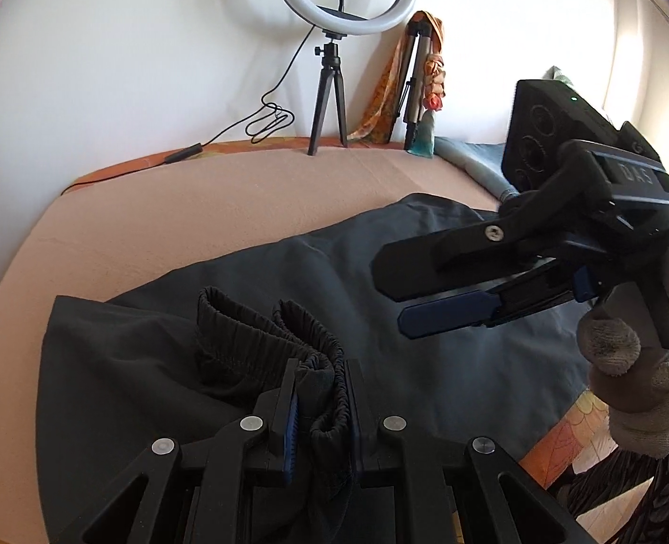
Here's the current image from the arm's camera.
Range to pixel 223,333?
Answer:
about 137 millimetres
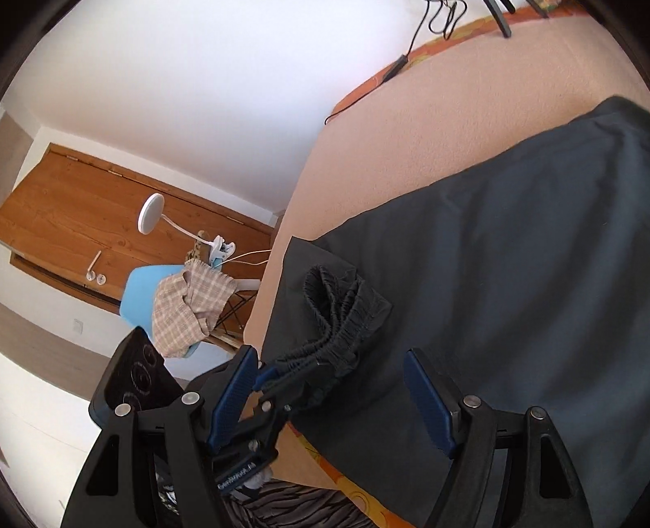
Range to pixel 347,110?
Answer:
about 455 millimetres
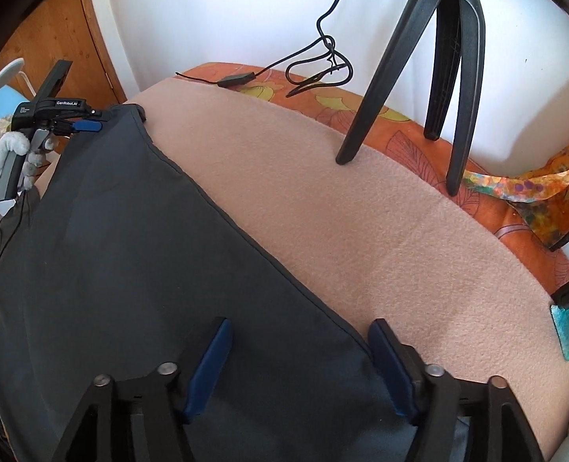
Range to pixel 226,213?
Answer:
about 155 millimetres
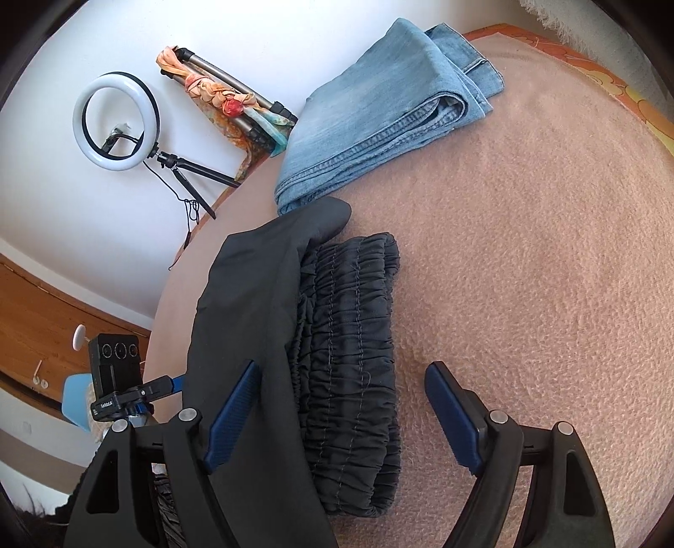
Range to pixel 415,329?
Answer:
about 133 millimetres
